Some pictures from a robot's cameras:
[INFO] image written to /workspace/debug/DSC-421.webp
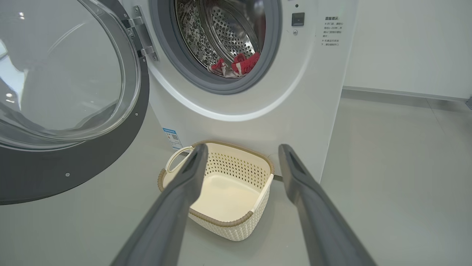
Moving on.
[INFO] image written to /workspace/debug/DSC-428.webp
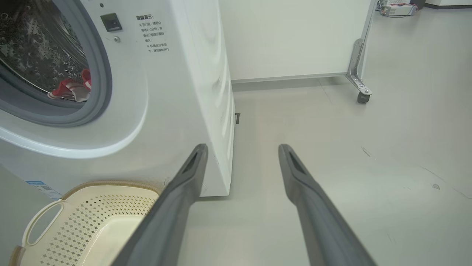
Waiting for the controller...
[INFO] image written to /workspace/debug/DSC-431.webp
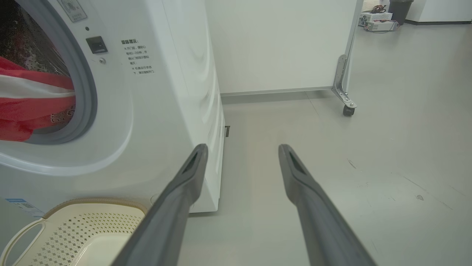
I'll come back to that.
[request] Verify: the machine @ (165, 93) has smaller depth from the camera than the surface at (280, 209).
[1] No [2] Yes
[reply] 2
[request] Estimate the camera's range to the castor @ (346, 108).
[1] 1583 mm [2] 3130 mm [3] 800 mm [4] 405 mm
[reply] 3
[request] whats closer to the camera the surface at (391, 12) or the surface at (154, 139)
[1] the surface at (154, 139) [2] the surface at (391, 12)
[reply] 1
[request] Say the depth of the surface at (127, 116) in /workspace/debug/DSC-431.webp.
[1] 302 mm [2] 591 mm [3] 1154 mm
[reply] 1
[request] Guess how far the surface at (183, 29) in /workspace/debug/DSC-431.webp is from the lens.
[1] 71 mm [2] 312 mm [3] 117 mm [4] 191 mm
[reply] 2
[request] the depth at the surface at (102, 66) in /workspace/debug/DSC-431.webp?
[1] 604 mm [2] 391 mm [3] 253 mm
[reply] 3
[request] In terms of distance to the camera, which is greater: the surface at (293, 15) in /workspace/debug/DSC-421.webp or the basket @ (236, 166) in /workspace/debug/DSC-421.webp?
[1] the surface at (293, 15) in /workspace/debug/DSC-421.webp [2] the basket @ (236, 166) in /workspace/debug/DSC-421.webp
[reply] 2
